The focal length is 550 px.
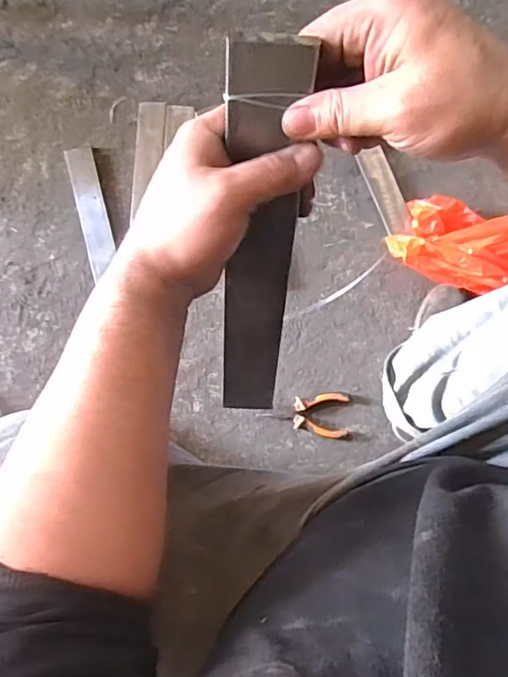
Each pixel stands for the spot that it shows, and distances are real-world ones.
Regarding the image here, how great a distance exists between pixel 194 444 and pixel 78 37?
76.0cm

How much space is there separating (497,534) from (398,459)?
0.18 metres

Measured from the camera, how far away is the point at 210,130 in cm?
33.0

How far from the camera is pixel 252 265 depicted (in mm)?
406

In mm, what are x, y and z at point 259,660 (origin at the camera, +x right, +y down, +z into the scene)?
(3, 162, 274)

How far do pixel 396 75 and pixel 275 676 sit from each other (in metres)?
0.30

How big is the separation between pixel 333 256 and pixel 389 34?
68.4 cm

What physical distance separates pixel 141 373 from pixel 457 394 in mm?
544

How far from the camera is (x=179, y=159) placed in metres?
0.33

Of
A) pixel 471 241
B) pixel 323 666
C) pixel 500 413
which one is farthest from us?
pixel 471 241

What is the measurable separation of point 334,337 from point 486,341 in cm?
28.3

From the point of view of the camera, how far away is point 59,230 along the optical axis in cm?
93.1

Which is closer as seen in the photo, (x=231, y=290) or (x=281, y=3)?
(x=231, y=290)

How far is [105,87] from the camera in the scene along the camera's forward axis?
0.97 m

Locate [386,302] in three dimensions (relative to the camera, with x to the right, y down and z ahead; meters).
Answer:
(0.231, -0.062, 0.956)

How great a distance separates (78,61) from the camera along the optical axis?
0.99m

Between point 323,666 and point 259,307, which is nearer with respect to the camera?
point 323,666

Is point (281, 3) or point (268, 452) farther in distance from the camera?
point (281, 3)

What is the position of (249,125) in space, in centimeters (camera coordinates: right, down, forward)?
(-0.3, -12.6, 32.7)

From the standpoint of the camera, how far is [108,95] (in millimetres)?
969

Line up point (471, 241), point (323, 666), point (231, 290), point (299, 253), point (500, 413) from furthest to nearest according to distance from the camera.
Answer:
point (299, 253), point (471, 241), point (500, 413), point (231, 290), point (323, 666)

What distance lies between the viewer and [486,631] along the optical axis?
24.5 centimetres

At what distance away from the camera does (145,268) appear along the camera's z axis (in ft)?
1.05
